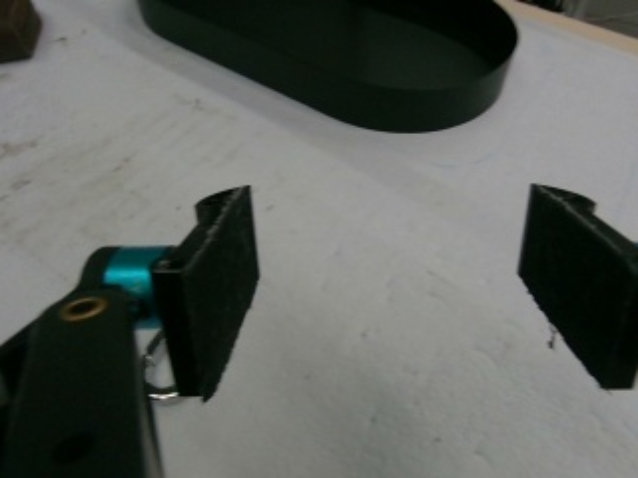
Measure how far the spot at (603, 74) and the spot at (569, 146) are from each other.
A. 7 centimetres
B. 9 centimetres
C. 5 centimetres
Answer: B
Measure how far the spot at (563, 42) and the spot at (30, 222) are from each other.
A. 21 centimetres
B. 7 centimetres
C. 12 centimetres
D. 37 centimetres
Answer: D
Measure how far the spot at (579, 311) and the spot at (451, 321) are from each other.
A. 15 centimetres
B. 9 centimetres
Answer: B
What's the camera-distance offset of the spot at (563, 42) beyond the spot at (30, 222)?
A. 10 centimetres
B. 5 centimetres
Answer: A
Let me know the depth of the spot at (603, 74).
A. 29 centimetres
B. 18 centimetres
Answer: A
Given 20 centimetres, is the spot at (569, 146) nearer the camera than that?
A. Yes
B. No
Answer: B
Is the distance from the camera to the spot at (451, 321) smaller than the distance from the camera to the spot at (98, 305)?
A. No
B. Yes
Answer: A
